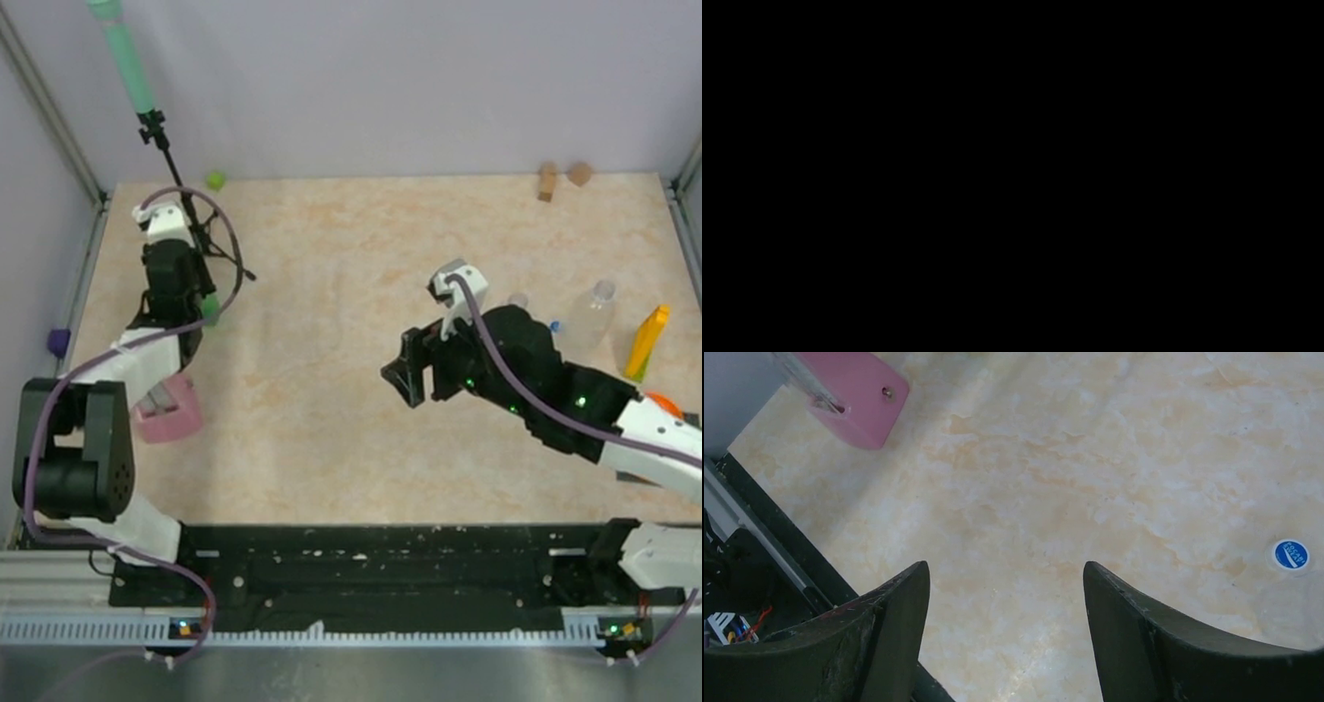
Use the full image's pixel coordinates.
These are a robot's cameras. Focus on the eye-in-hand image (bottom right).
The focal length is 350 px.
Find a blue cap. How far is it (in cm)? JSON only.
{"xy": [1292, 555], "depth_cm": 30.6}
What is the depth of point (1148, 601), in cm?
10.1
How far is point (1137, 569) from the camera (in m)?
0.350
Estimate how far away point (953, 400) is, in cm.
46.6
